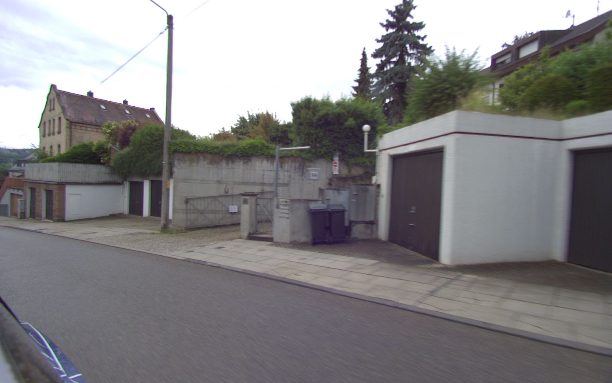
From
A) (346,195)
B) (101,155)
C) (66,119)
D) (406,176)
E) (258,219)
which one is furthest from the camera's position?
(66,119)

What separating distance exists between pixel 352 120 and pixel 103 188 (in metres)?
19.2

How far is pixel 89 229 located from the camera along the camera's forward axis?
1374cm

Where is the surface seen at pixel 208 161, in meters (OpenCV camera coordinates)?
(-3.59, -1.07, 12.28)

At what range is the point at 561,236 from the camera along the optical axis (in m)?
6.24

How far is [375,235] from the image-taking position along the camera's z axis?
8.95 metres

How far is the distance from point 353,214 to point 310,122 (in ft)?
17.4

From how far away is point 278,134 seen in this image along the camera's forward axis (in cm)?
1785

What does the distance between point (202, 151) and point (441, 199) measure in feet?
29.4

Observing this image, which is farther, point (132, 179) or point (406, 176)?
point (132, 179)

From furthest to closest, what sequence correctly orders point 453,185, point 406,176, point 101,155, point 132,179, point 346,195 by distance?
point 101,155
point 132,179
point 346,195
point 406,176
point 453,185

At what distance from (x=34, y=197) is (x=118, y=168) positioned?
8121mm

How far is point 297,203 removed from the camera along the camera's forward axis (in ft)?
28.0

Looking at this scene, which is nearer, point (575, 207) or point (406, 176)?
point (575, 207)

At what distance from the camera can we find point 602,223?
5662 mm

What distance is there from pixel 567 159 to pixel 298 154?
28.1 ft

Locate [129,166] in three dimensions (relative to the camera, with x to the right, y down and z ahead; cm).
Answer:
(-1169, -159, 2164)

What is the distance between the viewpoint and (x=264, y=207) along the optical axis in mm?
9488

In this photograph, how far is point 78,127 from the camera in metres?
35.4

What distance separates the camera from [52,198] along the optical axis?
2183 cm

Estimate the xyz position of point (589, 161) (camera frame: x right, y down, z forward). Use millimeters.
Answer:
(5398, -528, 5956)

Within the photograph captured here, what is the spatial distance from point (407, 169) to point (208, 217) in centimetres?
783
